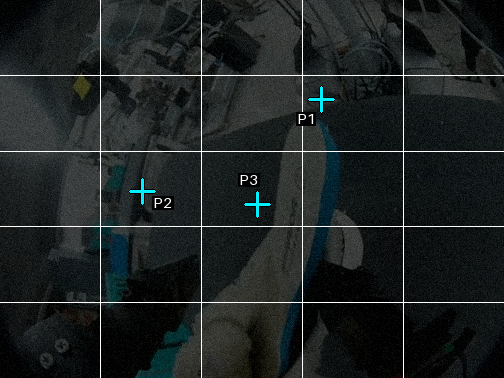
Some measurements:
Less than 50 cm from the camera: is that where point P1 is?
No.
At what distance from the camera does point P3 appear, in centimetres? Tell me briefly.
Looking through the camera, point P3 is about 23.0 cm away.
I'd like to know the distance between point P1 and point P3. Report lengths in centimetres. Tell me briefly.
The vector from point P1 to point P3 has a length of 87.7 cm.
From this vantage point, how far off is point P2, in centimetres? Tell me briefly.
Point P2 sits 100.1 cm from the camera.
